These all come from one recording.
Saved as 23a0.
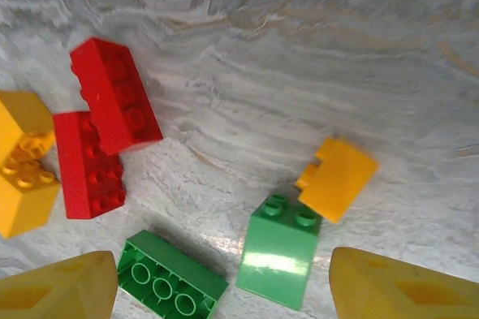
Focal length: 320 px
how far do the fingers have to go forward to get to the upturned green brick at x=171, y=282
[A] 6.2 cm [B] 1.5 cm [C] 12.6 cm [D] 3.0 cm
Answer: A
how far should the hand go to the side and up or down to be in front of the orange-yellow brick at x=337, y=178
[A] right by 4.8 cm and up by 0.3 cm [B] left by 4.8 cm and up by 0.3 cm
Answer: A
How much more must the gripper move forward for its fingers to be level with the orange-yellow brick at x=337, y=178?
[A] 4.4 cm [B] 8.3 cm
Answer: A
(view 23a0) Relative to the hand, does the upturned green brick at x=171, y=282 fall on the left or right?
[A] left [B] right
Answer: A
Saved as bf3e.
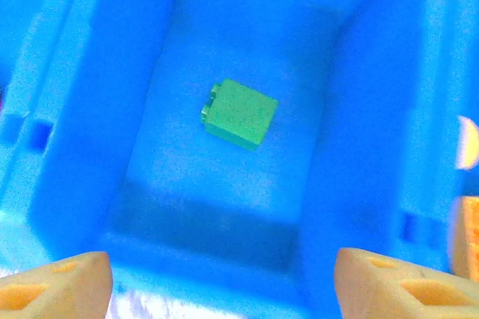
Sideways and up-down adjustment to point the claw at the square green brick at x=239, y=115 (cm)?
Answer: right by 1.2 cm and up by 0.4 cm
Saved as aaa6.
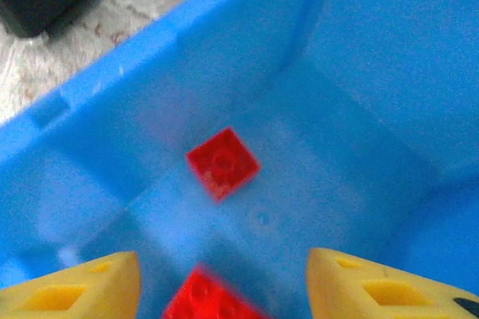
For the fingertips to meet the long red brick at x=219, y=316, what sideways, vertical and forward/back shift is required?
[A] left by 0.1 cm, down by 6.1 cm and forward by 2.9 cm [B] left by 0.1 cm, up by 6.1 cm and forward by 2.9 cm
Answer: A
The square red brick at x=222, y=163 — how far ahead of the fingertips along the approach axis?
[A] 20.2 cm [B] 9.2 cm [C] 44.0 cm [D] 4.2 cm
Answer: B
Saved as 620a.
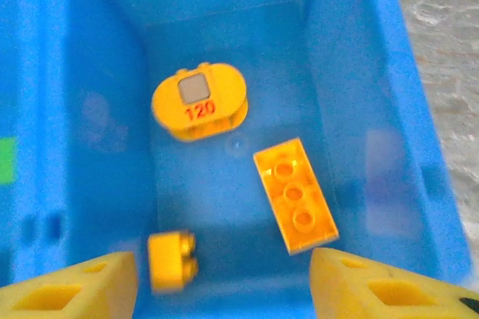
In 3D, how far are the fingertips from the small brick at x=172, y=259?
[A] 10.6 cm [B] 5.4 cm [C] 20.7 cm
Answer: A
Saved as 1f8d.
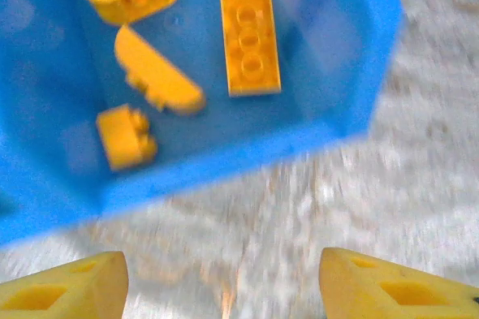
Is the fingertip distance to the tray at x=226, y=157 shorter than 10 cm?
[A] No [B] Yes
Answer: B
